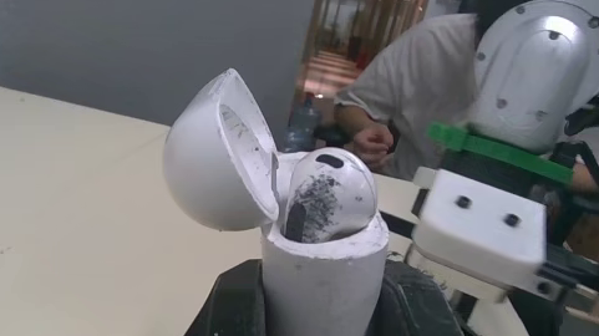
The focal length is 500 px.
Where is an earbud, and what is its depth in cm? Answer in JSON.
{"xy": [333, 187], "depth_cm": 7.2}
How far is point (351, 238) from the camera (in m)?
0.073
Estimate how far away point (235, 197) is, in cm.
6.7
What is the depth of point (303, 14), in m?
0.795
